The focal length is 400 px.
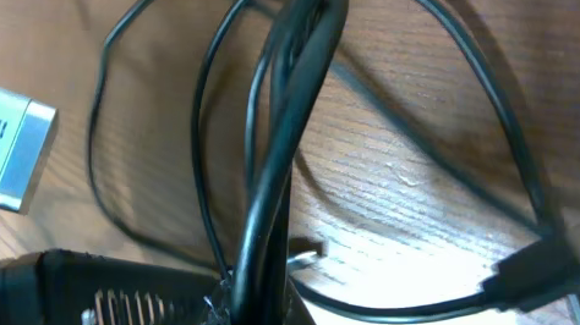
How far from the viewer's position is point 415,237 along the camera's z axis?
15.5 centimetres

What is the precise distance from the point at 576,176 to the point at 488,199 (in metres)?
0.025

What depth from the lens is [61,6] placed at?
0.272m

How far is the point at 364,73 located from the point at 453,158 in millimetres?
47

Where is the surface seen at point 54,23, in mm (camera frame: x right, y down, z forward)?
(-174, -103, 277)

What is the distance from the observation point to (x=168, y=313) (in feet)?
0.514

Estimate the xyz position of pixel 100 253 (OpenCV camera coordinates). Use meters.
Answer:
(-0.129, 0.062, 0.257)

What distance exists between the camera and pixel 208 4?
202 mm

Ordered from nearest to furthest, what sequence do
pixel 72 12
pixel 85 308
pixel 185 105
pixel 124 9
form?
pixel 85 308, pixel 185 105, pixel 124 9, pixel 72 12

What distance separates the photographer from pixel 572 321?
5.20 inches

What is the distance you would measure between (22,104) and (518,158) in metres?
0.172

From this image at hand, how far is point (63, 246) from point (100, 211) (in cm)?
5.9

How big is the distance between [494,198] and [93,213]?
237mm

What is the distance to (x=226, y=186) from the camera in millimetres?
200

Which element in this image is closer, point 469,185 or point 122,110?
point 469,185

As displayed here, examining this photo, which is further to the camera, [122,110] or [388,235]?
[122,110]

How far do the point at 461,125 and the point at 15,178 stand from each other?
6.22 inches

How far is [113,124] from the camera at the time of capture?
245 mm

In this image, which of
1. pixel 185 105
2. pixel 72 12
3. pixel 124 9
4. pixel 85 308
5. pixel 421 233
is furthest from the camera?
pixel 72 12

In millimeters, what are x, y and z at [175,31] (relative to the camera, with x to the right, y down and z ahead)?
(-63, -73, 215)

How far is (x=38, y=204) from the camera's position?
0.978 feet

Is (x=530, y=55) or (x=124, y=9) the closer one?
(x=530, y=55)

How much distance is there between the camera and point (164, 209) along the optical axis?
0.734 ft
